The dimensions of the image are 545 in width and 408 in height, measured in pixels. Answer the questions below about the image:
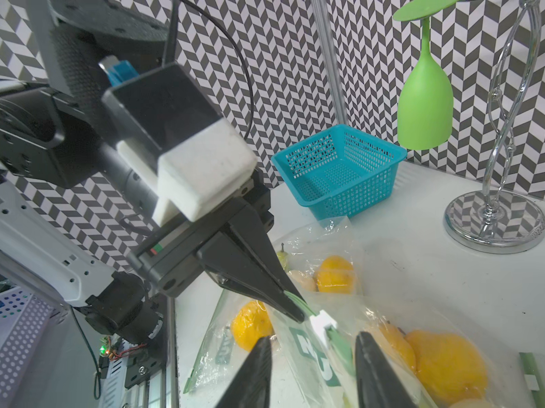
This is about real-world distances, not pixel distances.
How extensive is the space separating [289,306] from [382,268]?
305mm

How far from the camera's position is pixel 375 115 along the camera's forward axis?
67.5cm

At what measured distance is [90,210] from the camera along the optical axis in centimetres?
64.5

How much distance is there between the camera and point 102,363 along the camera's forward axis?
47.3 cm

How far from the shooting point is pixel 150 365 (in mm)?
423

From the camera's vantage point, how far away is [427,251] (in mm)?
390

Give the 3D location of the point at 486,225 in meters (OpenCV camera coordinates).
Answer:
(0.376, 0.035, 0.367)

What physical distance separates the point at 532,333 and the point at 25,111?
544 mm

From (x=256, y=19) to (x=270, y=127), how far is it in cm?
26.2

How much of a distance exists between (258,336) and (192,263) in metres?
0.252

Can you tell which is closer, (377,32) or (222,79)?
(377,32)

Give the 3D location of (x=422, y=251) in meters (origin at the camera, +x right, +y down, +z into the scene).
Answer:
(0.274, 0.082, 0.392)

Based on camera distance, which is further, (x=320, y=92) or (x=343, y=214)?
(x=320, y=92)

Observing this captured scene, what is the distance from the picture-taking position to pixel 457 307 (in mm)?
306

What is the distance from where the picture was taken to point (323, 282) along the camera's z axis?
0.389 metres

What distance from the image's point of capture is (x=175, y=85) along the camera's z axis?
86mm

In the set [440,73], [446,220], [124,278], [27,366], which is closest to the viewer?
[440,73]
